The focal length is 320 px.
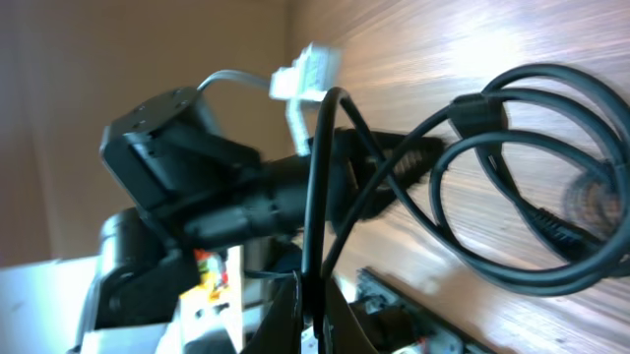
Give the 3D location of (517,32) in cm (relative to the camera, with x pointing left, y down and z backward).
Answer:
(-23.4, -16.3, -35.9)

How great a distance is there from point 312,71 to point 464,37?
0.996ft

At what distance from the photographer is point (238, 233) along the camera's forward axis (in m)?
0.230

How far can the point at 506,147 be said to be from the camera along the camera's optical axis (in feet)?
1.248

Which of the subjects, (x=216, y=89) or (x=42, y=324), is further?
(x=42, y=324)

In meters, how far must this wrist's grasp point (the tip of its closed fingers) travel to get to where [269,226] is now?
0.137

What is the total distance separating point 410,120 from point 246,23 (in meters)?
0.573

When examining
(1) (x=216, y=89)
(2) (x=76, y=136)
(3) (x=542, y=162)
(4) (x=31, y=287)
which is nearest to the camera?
(3) (x=542, y=162)

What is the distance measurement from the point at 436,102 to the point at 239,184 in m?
0.351

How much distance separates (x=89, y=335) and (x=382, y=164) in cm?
22.9

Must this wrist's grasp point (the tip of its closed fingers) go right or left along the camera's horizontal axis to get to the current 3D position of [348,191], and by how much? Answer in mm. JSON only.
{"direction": "right", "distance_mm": 24}

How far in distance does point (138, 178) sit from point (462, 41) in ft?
1.384

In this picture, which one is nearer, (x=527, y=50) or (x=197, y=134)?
(x=197, y=134)

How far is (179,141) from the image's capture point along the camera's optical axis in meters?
0.193

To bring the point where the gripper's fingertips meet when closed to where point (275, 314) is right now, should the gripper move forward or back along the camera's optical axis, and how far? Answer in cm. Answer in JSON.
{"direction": "back", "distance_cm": 2.6}

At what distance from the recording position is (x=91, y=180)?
75.2cm

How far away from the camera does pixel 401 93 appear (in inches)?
20.76

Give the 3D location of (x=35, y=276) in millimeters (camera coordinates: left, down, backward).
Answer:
(1636, 597, -1874)

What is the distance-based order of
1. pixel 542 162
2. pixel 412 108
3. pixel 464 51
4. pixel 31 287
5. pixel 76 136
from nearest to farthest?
pixel 542 162 → pixel 464 51 → pixel 412 108 → pixel 76 136 → pixel 31 287

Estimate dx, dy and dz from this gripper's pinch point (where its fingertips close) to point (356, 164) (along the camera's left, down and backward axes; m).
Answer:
(-0.031, -0.043, -0.122)

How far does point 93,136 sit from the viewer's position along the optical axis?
0.737m

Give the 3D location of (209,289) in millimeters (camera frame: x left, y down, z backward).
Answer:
(694, 768, -2154)

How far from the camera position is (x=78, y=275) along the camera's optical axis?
6.496 feet

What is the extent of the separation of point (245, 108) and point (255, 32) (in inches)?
8.12

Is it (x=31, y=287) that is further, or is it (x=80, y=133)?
(x=31, y=287)

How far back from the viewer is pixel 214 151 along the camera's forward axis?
0.206 metres

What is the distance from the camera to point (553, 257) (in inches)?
13.52
